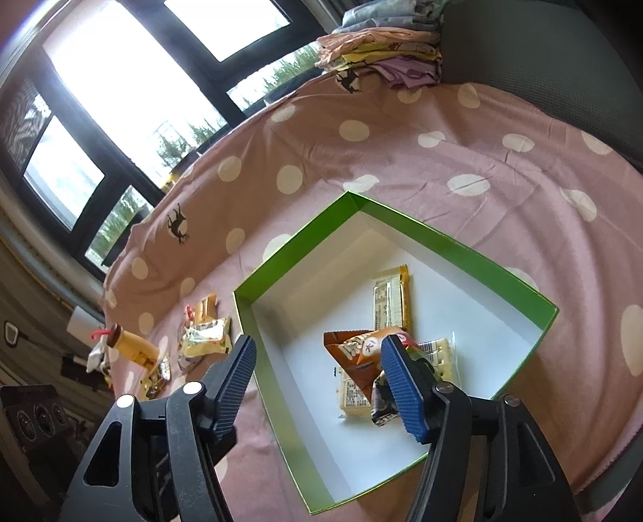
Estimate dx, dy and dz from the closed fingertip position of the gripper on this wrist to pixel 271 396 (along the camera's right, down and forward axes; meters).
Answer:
(-0.043, 0.069, 0.065)

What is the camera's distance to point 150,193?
1023 mm

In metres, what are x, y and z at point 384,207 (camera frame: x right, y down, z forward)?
(0.068, -0.070, 0.248)

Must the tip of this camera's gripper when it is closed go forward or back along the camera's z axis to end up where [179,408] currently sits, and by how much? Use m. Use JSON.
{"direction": "back", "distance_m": 0.069}

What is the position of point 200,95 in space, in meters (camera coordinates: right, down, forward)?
(-0.610, -0.917, 0.909)

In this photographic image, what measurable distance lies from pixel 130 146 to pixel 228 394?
1.448 m

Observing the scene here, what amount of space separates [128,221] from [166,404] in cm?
150.8

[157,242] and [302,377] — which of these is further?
[157,242]

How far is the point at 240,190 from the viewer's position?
0.568m

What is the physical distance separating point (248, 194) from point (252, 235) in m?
0.106

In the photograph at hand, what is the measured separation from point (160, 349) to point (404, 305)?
586 millimetres

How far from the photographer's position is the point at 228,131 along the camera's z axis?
3.574 ft

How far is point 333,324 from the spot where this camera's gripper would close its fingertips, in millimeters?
157

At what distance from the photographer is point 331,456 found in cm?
18.4

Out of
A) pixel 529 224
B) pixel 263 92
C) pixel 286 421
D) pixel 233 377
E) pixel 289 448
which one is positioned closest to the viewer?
pixel 233 377

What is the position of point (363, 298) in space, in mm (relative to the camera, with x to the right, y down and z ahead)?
(51, 27, 284)

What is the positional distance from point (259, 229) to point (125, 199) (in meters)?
1.085

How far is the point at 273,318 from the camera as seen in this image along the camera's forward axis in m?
0.341

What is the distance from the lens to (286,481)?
0.609 ft

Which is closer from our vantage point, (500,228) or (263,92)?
(500,228)

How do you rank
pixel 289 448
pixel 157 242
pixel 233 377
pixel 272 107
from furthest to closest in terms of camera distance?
pixel 157 242, pixel 272 107, pixel 289 448, pixel 233 377

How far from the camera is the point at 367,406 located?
0.608 ft

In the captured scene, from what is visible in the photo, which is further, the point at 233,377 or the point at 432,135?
the point at 432,135

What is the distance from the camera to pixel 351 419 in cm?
20.1

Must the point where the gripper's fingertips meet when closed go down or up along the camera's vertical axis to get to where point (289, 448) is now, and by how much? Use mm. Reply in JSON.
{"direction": "down", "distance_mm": 93}

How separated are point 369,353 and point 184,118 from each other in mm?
1402

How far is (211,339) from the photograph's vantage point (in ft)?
1.178
